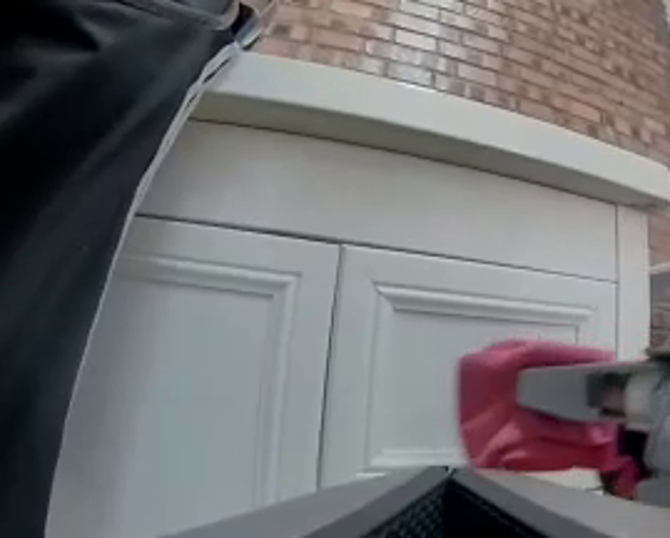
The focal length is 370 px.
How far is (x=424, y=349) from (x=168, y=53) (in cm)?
29.3

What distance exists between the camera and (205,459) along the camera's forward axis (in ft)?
0.982

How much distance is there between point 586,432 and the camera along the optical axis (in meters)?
0.180

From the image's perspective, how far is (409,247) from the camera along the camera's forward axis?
0.333m

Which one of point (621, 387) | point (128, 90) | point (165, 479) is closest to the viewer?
point (621, 387)

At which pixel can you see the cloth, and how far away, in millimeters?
[489,389], 224 millimeters

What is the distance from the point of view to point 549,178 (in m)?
0.335

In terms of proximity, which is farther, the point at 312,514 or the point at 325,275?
the point at 325,275

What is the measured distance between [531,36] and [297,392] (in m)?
1.223

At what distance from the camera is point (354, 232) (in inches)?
13.15

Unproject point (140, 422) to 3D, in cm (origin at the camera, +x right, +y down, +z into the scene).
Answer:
(-16.8, 12.5, 30.4)

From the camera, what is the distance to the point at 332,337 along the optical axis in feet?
1.041

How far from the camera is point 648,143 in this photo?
2.986 ft

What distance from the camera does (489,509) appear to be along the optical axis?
0.075 metres

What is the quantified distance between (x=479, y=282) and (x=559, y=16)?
49.02 inches

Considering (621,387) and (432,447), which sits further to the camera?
(432,447)

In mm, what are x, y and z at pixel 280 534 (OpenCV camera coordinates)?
(-14, 55, 71)

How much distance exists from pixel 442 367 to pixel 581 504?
0.256 meters
